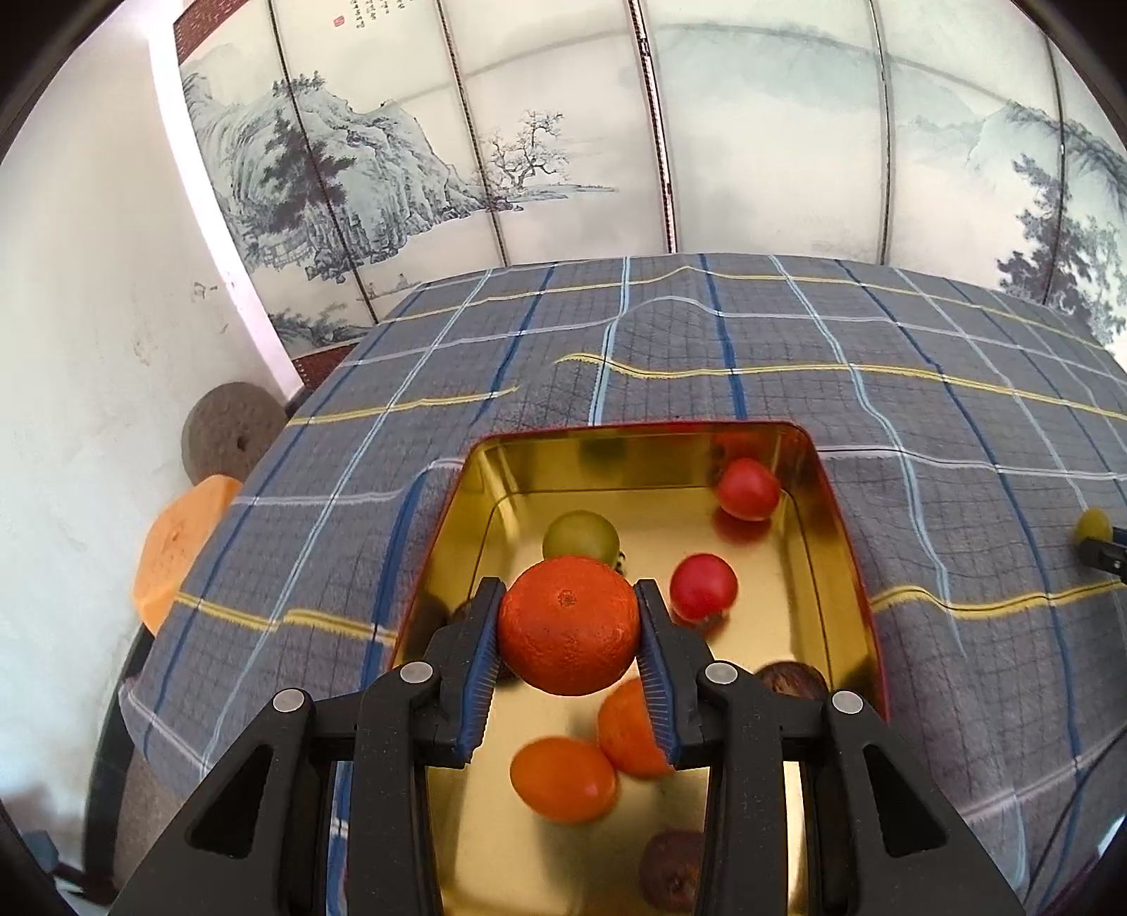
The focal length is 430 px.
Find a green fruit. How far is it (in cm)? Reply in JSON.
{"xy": [581, 533], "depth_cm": 19.4}
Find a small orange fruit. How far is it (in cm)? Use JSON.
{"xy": [561, 777], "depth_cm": 12.3}
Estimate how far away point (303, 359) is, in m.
1.423
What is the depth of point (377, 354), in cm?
46.5
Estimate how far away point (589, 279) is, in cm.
50.1
